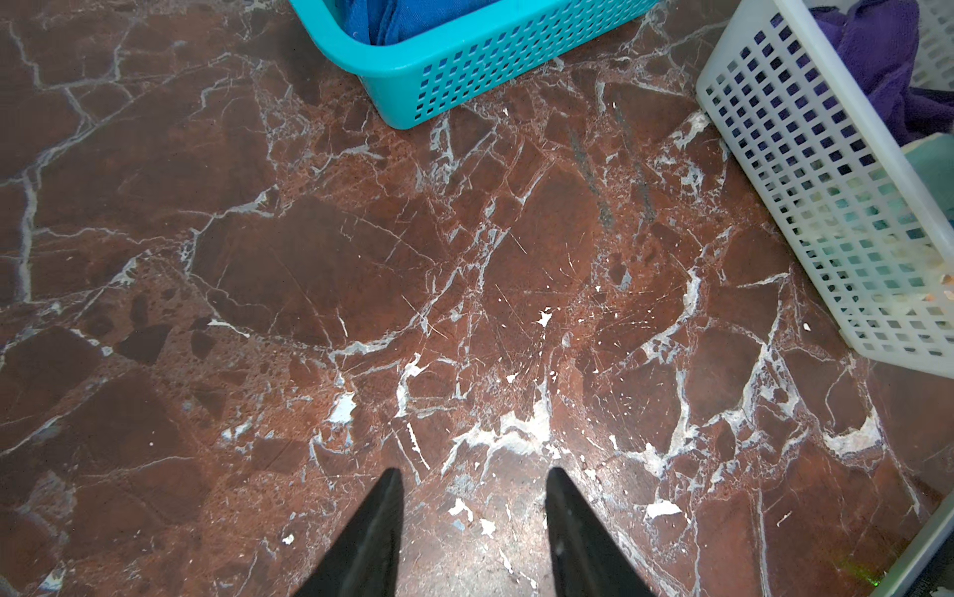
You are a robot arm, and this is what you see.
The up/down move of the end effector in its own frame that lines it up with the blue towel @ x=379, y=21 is 14.6 cm up.
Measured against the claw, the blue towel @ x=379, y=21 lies left.
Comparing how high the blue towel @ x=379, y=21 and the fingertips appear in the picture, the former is higher.
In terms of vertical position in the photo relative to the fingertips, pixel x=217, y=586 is further down.
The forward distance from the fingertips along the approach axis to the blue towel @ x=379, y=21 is 23.9 cm.
